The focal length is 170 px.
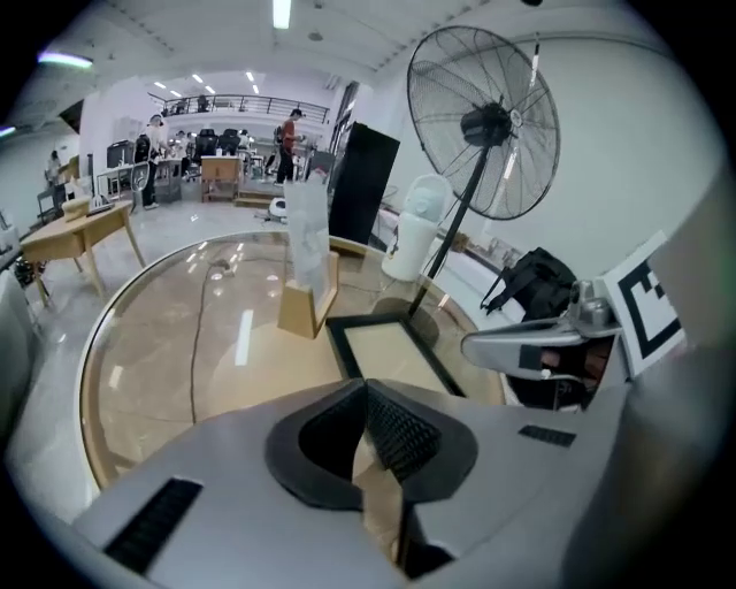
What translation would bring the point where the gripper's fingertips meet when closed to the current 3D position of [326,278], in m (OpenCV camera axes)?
(-0.060, -0.073, 0.108)

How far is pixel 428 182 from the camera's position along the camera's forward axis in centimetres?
30.2

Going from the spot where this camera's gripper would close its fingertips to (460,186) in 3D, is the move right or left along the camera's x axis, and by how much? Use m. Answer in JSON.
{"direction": "right", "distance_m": 0.390}

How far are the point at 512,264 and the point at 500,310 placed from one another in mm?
478

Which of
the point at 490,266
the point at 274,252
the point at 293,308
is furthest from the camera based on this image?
the point at 490,266

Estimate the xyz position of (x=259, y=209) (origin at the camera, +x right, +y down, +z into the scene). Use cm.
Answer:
(-164.4, -129.5, 225.4)

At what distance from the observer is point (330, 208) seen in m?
1.29

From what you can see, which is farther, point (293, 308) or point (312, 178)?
point (312, 178)

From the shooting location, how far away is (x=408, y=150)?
6.102 feet

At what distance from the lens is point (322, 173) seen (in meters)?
2.94

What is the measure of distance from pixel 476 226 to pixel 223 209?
321.1cm

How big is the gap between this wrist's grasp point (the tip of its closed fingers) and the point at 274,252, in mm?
426

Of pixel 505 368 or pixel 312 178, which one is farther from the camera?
pixel 312 178

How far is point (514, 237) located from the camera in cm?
100.9

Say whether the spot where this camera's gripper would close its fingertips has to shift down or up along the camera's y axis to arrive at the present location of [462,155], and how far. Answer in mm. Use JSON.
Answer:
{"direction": "up", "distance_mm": 618}

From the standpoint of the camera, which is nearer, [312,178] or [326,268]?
[326,268]

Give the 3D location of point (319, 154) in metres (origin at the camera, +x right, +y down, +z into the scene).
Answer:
(-0.950, -2.780, 2.838)

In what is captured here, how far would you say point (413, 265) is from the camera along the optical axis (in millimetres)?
356

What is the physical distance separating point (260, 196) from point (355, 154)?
2377mm

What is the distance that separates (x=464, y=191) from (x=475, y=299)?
2.442 ft

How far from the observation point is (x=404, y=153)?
6.339ft

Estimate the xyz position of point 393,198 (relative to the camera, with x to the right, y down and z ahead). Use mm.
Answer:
(381, -1369, 2272)

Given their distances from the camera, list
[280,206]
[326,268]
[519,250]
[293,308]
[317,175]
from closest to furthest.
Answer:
[293,308]
[326,268]
[519,250]
[280,206]
[317,175]

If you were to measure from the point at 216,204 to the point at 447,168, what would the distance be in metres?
3.40

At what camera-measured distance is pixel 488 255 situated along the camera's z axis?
123.1 cm

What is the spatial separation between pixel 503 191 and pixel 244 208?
307.1 cm

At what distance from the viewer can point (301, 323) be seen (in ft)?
0.57
